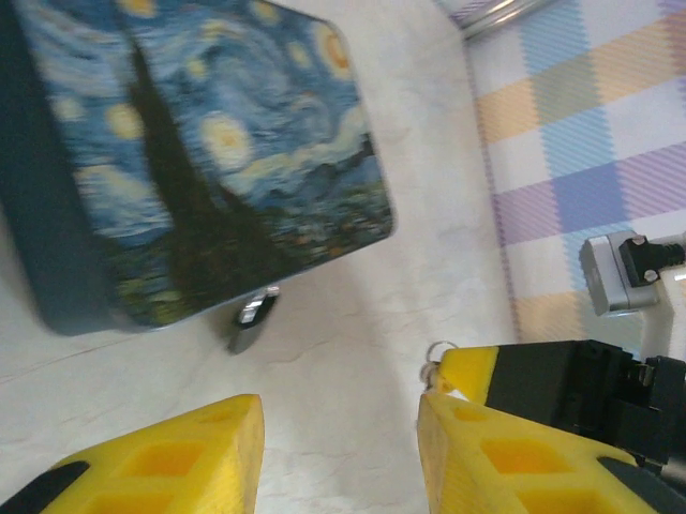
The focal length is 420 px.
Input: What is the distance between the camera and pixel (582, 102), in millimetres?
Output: That's 628 millimetres.
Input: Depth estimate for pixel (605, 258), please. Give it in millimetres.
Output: 218 millimetres from the camera.
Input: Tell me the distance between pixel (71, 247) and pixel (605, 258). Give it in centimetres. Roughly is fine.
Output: Close to 24 centimetres.
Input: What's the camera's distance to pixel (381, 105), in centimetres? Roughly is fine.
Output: It's about 43 centimetres away.
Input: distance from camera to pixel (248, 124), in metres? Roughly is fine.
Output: Roughly 0.17 metres.
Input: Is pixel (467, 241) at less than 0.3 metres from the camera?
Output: no
